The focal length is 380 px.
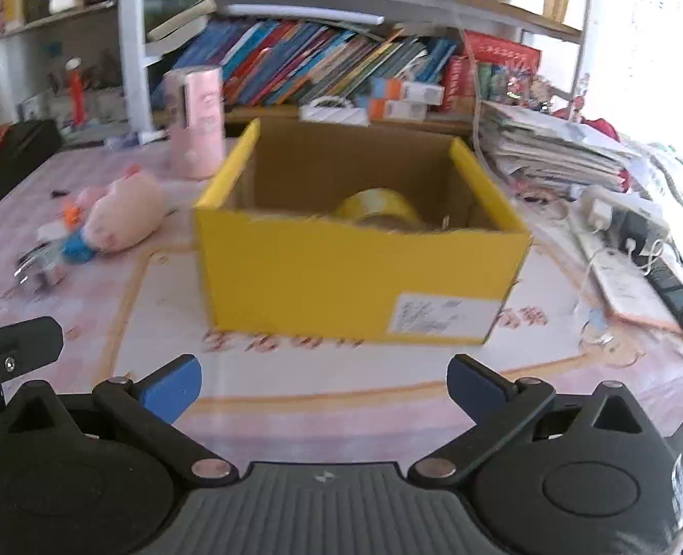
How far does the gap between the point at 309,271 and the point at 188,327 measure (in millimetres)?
126

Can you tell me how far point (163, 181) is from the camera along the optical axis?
20.76 inches

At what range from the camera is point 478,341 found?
1.062 feet

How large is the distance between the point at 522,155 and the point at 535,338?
14.84 inches

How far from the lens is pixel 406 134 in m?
0.42

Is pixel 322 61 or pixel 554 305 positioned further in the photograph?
pixel 322 61

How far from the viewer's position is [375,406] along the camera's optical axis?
0.27m

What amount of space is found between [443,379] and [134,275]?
0.32 meters

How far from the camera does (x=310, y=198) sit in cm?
47.0

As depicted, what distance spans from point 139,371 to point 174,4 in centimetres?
89.2

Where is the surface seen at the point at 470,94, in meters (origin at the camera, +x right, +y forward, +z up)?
(0.309, 0.788, 0.426)

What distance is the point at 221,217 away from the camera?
244mm

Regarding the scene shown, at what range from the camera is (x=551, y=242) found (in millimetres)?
484

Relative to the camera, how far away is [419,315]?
30.1 centimetres

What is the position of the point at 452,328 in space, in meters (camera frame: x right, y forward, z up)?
(0.095, 0.312, -0.044)

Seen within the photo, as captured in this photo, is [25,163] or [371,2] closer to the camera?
[25,163]

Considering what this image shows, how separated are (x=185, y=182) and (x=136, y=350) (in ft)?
1.06

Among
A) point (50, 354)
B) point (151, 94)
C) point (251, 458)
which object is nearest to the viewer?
point (50, 354)

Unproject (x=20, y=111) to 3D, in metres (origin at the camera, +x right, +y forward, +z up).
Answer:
(-0.812, 0.636, 0.420)

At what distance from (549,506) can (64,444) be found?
0.08 meters

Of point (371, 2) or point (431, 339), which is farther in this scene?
point (371, 2)

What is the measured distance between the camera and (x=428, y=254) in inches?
10.34

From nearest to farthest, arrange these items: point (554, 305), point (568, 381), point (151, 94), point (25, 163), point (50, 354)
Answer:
point (50, 354) < point (568, 381) < point (554, 305) < point (25, 163) < point (151, 94)
